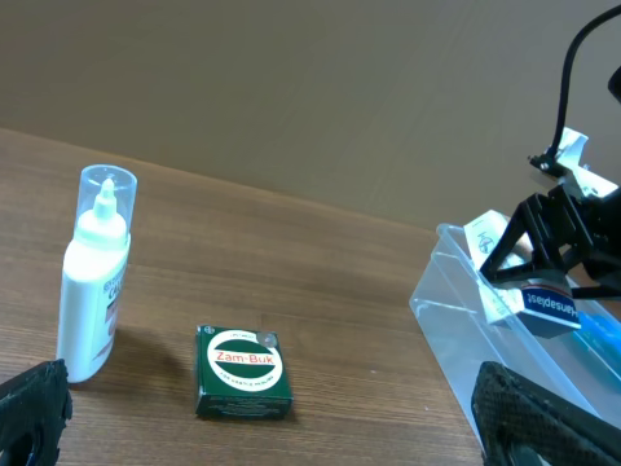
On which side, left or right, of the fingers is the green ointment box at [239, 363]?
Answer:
Left.
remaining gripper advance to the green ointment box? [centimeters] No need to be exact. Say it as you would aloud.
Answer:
Fifteen centimetres.
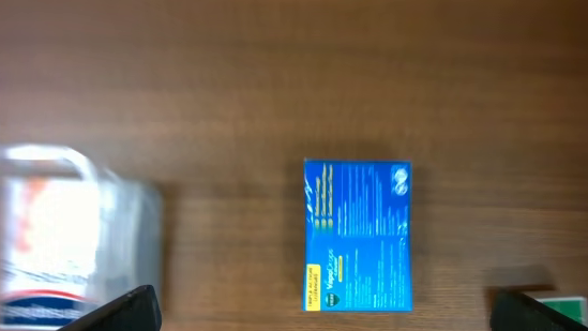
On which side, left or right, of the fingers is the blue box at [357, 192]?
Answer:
Right.
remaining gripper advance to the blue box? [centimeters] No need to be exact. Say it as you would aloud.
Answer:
Sixteen centimetres.
